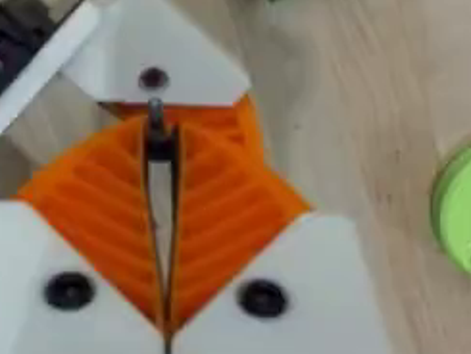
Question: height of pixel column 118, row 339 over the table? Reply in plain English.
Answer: Its height is 31.6 centimeters.

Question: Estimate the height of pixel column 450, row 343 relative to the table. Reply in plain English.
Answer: It's 0.0 centimeters up.

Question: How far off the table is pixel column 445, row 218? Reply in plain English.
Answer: Its height is 1.9 centimeters.

